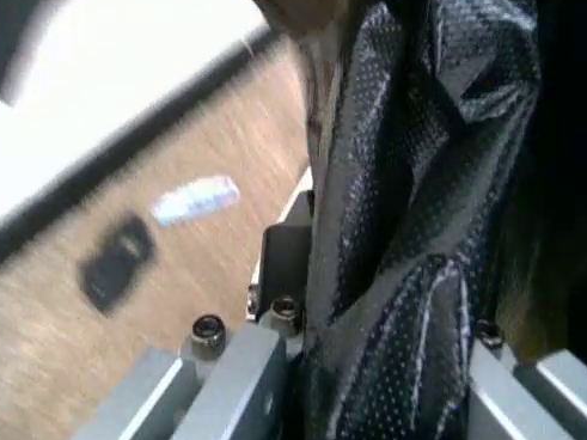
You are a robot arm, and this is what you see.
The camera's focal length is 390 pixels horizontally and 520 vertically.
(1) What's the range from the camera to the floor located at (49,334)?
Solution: Around 16.3 inches.
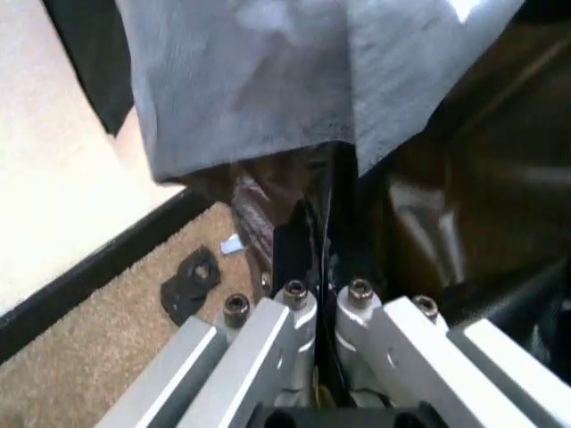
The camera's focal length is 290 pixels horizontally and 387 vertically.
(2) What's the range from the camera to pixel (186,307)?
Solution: Around 15.9 inches.
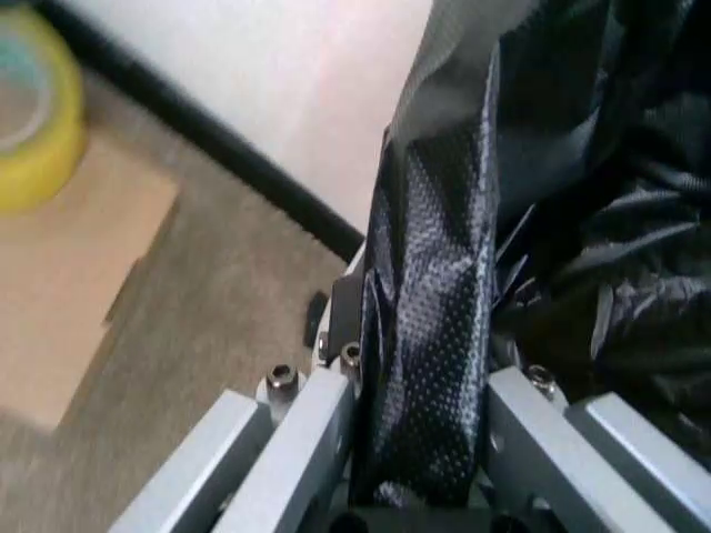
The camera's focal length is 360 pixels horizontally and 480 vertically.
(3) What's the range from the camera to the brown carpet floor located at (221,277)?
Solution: Around 16.0 inches.
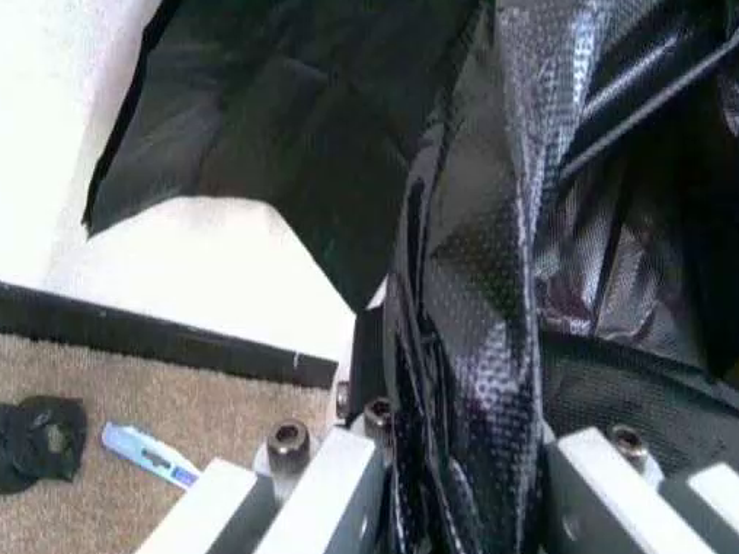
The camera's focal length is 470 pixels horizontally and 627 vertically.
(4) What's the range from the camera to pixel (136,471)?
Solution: Around 18.1 inches.
